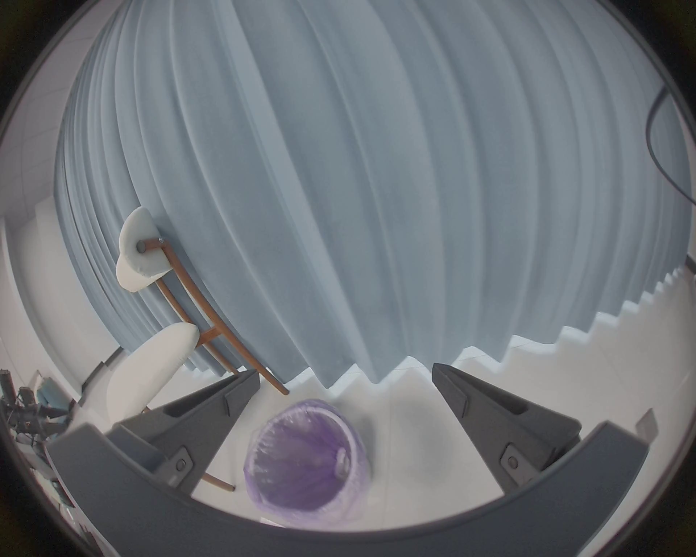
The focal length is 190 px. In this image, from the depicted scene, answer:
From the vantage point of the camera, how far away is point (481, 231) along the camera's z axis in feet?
1.074

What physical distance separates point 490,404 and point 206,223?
608 millimetres

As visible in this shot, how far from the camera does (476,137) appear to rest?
0.808 feet

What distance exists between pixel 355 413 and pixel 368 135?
0.724 metres

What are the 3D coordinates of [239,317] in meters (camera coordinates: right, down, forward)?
(-0.337, 0.120, 0.527)

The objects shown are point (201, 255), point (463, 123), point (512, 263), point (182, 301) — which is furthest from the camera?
point (182, 301)

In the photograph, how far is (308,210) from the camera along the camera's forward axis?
309 mm

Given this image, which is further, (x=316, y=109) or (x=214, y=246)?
(x=214, y=246)

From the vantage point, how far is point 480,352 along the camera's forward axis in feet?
1.719

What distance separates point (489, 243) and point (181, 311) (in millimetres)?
1021

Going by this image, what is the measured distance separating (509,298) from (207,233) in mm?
789

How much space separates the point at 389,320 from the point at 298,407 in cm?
31.1

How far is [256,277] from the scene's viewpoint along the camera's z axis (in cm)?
40.1

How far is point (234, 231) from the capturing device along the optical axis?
1.163ft

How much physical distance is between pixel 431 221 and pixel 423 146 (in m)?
0.117

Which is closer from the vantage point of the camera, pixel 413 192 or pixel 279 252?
pixel 413 192

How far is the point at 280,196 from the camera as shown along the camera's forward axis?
39.4cm

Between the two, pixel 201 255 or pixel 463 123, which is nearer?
pixel 463 123

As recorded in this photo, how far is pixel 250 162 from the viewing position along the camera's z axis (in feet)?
1.124

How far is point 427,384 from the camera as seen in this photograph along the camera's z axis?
542 mm

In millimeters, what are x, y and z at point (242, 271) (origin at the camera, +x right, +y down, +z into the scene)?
(-312, -24, 512)

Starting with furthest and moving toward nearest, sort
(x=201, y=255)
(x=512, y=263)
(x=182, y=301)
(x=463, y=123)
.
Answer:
(x=182, y=301) > (x=201, y=255) > (x=512, y=263) > (x=463, y=123)

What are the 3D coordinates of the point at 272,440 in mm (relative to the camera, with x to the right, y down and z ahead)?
(-161, 343, 305)
